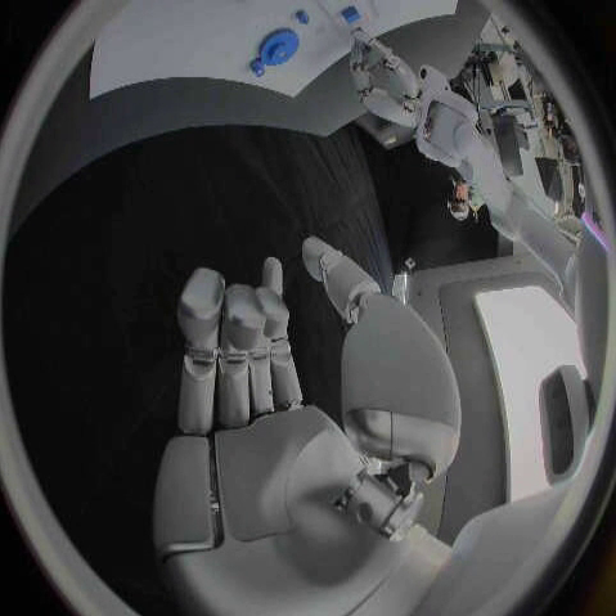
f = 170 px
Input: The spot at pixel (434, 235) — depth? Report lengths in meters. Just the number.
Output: 2.367
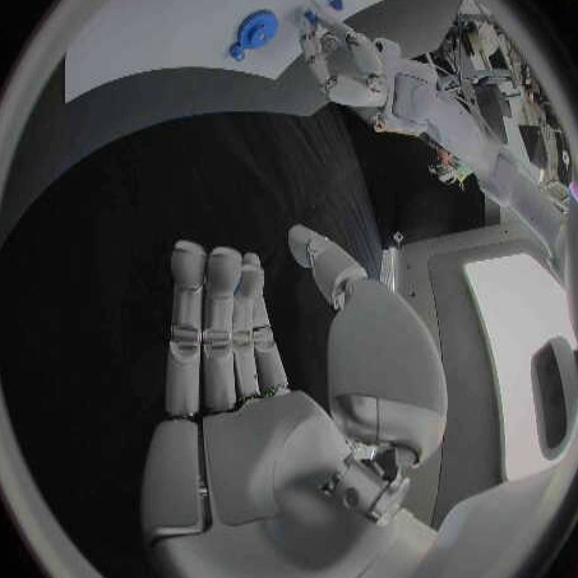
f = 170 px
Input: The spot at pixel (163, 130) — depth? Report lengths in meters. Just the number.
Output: 0.207
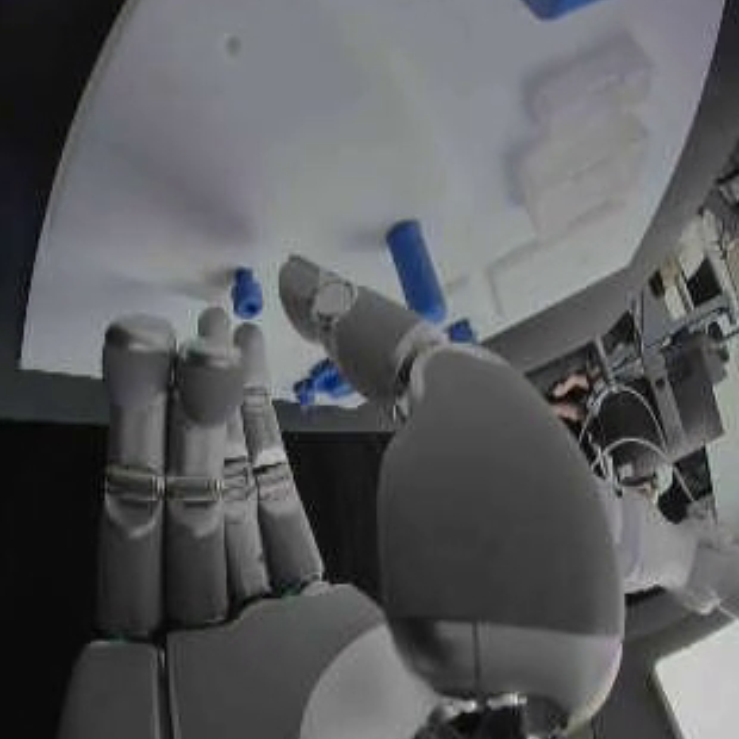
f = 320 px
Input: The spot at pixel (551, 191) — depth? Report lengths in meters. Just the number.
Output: 0.161
